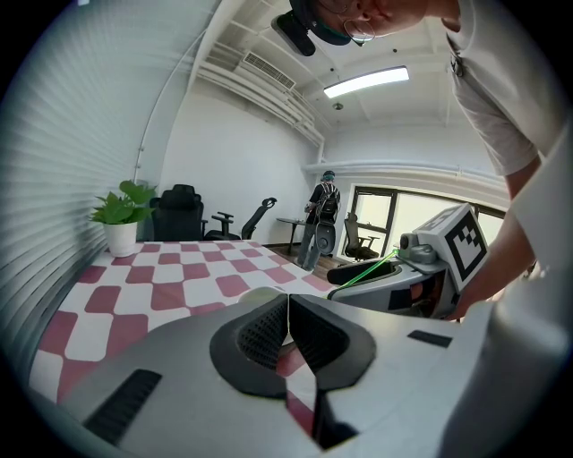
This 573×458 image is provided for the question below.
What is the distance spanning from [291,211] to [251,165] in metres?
1.372

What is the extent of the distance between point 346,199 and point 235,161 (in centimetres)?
237.4

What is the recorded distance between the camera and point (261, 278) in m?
0.343

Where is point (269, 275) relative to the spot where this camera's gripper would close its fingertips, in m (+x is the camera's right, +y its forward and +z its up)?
(-0.054, 0.253, -0.078)

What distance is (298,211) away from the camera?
328.4cm

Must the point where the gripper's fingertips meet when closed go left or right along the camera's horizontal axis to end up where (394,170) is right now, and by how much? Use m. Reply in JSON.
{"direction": "right", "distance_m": 1.812}

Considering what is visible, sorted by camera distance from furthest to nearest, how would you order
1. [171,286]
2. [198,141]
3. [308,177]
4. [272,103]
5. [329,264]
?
[308,177] > [329,264] > [272,103] > [198,141] > [171,286]

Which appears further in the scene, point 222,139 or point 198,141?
point 222,139

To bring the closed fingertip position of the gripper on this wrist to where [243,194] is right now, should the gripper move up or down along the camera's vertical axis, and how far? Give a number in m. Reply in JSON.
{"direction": "up", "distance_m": 0.658}

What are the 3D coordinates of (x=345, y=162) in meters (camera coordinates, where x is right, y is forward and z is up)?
(1.101, 2.292, 1.256)

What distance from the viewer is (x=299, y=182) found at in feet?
10.198

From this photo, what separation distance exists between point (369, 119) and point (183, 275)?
362.8 centimetres

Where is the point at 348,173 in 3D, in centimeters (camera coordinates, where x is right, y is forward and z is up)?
(137.5, 273.6, 121.9)

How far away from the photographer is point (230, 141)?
1.904 metres

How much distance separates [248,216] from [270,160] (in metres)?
1.178

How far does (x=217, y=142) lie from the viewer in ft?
5.817

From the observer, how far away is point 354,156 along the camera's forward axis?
2493 millimetres

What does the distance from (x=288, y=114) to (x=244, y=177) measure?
56.92 inches

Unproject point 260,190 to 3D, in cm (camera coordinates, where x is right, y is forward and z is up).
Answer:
(-49.1, 251.0, 72.3)

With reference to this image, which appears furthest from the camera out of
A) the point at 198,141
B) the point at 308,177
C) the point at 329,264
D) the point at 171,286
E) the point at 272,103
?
the point at 308,177

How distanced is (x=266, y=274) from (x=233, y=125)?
2515 millimetres

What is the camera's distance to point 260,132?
2194 millimetres

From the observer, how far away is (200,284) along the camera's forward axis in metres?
0.258

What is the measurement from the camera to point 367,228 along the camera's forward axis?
269.8 cm

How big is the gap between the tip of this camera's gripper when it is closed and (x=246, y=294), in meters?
0.101

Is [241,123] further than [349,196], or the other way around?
[349,196]

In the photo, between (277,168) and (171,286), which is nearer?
(171,286)
